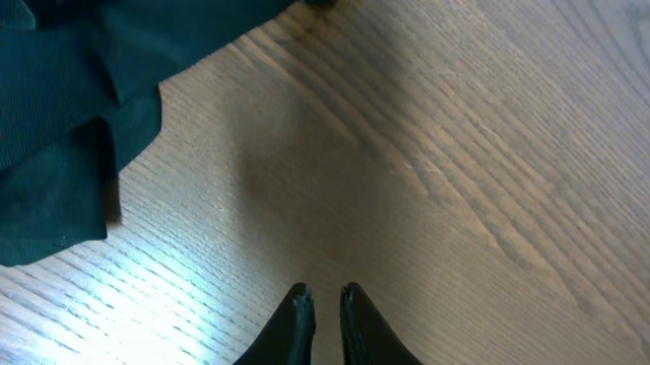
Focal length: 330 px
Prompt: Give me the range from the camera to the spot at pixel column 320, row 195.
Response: about 20.3 centimeters

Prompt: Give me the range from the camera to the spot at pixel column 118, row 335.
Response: about 16.9 centimeters

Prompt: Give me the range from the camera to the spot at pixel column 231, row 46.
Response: about 19.0 centimeters

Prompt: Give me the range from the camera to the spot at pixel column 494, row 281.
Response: about 23.8 centimeters

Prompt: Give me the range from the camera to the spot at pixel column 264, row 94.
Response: about 19.5 centimeters

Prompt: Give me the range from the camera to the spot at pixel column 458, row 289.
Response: about 22.9 centimeters

